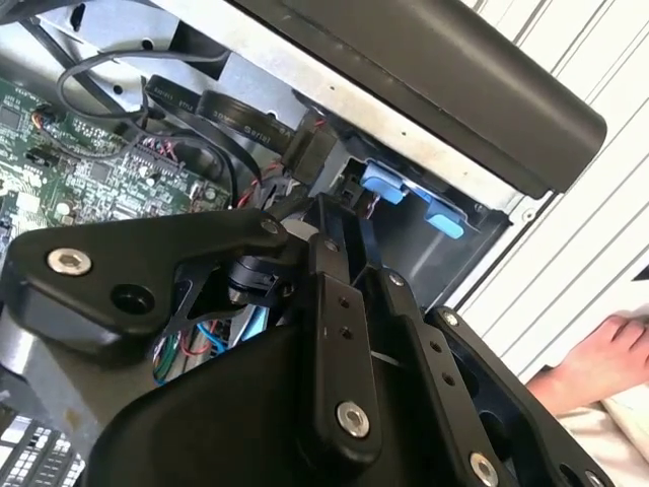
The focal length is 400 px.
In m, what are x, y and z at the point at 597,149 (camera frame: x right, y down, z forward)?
(0.099, -0.033, 0.143)

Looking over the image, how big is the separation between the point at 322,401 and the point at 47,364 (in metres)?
0.045

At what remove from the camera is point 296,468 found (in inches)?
2.46

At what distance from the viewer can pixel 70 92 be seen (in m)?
0.261

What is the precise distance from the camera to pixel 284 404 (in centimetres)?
7.2

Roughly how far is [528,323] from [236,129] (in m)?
0.399

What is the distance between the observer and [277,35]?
0.117m

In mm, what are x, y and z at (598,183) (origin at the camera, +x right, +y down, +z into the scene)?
(231, -49, 333)

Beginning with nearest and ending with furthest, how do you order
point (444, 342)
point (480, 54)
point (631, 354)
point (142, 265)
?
point (142, 265)
point (444, 342)
point (480, 54)
point (631, 354)

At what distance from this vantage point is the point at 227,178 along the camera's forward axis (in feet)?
0.947

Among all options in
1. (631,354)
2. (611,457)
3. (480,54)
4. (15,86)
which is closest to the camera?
(480,54)

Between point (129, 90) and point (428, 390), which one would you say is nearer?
point (428, 390)

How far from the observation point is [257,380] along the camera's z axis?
0.242 feet

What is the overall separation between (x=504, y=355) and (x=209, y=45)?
0.406 meters

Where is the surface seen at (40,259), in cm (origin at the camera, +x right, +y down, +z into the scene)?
(-4.8, 0.3, 6.7)

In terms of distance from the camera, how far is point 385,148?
0.151 meters

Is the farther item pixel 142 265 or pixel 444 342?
pixel 444 342

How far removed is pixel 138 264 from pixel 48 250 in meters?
0.015

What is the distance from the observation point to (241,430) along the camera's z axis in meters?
0.064

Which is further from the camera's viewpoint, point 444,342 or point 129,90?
point 129,90

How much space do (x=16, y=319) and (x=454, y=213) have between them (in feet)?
0.472

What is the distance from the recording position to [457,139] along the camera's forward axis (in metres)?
0.136

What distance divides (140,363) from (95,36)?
0.538ft
